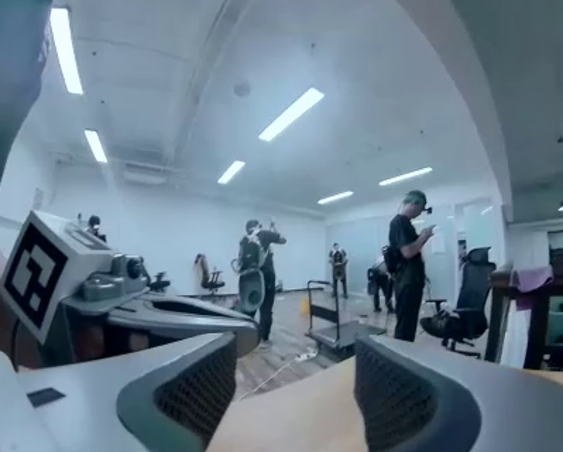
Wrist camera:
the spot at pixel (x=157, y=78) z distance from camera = 248 centimetres.
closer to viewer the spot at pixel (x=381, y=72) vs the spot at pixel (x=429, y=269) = The spot at pixel (x=381, y=72).
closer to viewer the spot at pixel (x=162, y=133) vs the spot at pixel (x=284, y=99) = The spot at pixel (x=284, y=99).
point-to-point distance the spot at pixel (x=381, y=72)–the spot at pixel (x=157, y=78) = 315 centimetres.
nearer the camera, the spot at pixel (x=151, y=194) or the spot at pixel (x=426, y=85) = The spot at pixel (x=426, y=85).
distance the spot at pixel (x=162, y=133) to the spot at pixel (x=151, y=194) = 198 centimetres.
